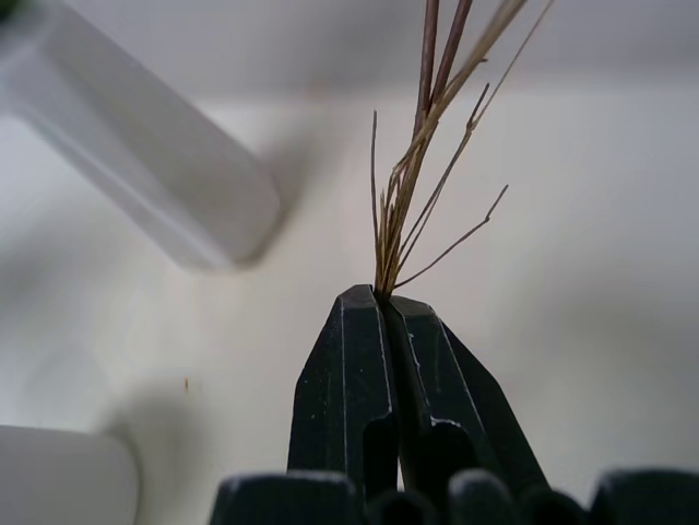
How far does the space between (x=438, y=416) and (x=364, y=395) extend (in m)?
0.01

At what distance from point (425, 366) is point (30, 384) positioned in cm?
31.3

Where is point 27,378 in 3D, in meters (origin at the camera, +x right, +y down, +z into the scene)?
(-0.211, 0.079, 0.285)

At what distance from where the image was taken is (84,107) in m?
0.17

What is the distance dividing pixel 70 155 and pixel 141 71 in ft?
0.17

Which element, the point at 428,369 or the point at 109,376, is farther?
the point at 109,376

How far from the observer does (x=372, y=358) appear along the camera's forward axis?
67 millimetres

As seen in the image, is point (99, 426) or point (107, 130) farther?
point (99, 426)

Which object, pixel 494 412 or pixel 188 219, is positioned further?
pixel 188 219

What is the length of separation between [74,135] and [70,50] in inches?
1.36

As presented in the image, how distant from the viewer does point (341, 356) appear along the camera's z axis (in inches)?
2.69

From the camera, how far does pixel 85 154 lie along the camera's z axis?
7.35 inches

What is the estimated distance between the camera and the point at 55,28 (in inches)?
5.98

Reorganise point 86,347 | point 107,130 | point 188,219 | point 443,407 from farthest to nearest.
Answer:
point 86,347 > point 188,219 > point 107,130 > point 443,407

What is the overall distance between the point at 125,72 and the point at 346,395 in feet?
0.56

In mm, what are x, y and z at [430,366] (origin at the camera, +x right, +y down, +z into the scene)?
(13, 16, 67)

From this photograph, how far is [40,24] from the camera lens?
151mm

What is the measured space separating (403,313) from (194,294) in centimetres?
21.4

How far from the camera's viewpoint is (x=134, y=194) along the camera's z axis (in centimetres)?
20.8

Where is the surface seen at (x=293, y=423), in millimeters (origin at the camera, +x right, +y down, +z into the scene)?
(-7, 23, 60)

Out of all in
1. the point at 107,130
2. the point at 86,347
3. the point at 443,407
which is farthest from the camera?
the point at 86,347

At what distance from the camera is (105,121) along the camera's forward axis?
0.581 feet

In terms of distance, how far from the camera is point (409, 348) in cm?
7.0
